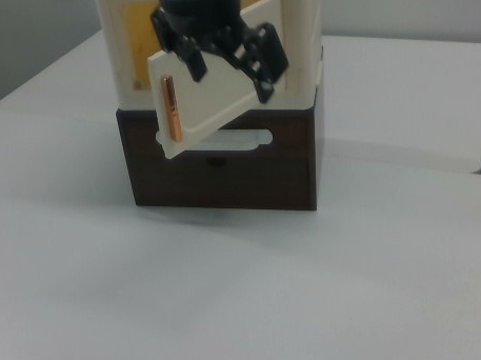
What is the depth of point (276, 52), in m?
0.628
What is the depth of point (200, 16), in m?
0.590
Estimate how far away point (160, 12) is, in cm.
67.2
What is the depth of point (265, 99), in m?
0.690
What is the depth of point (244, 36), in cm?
62.1
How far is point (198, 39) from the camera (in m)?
0.652
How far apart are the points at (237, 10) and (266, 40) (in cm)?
4.1
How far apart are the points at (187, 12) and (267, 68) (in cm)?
10.0
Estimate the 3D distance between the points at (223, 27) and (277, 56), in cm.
6.6
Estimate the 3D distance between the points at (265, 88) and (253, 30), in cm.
7.7
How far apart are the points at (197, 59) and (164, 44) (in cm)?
4.2
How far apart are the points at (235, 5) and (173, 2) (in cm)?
6.2
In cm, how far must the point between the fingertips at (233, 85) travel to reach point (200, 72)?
4.4
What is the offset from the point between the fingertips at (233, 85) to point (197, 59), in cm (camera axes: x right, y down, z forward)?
-4.0, -3.0, 0.3
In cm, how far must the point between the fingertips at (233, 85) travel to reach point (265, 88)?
5.9
